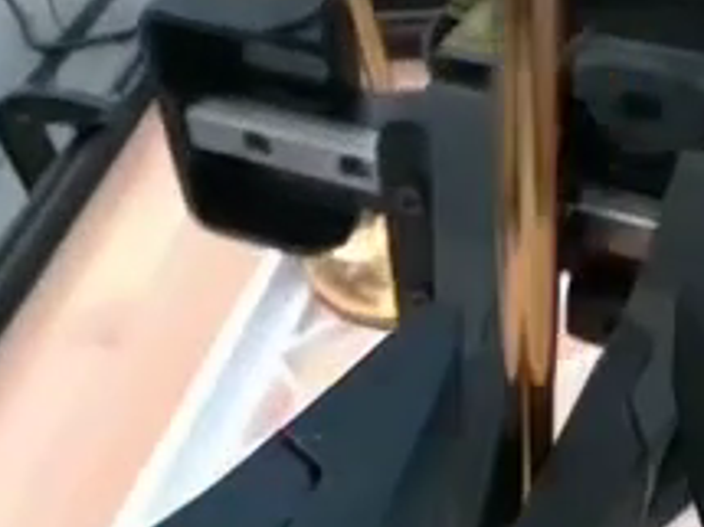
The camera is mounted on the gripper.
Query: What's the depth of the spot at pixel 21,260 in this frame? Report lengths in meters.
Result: 0.554m.
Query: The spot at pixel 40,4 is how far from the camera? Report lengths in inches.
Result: 106.9in.
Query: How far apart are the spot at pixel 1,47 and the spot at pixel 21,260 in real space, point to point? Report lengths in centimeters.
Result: 225.3cm.
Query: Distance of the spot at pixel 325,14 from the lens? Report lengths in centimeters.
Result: 18.2cm.
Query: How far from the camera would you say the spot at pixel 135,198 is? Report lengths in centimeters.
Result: 58.7cm.
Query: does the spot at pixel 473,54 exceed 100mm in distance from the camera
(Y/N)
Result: Y.
